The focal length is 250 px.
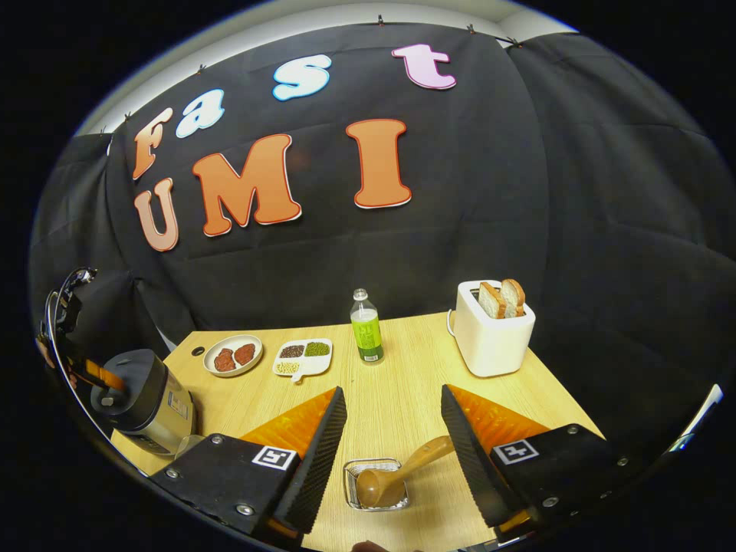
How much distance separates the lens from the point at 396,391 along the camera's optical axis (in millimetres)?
457

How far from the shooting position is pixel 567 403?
0.287 m

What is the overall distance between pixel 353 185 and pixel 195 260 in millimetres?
635

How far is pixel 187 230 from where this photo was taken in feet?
2.279

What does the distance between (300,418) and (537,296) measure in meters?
0.964

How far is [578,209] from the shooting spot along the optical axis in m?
0.534

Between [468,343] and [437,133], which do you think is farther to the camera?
[437,133]

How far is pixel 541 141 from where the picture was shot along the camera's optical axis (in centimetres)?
58.1

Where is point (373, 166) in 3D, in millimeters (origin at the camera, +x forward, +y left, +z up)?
(649, -12, 358)

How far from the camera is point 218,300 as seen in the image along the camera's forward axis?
0.805 meters

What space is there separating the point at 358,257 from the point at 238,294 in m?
0.466

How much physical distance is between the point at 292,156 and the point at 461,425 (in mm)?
777

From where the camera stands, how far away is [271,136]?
60.0cm

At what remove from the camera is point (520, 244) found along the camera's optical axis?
0.715 metres

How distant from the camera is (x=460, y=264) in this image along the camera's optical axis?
748 millimetres

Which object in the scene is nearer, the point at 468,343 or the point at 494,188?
the point at 468,343

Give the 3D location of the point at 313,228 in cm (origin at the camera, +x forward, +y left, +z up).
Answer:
(71.6, 16.6, 16.3)

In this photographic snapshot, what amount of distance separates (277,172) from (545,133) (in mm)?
933

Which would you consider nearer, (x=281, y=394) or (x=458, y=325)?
(x=281, y=394)

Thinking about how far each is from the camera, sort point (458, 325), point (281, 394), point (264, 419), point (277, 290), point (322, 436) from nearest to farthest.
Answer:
1. point (322, 436)
2. point (264, 419)
3. point (281, 394)
4. point (458, 325)
5. point (277, 290)

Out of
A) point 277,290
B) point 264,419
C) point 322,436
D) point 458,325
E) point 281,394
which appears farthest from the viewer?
point 277,290

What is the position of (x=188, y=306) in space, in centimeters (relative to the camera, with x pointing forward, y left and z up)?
(81.2, 74.6, -13.5)

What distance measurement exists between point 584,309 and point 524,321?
430 mm
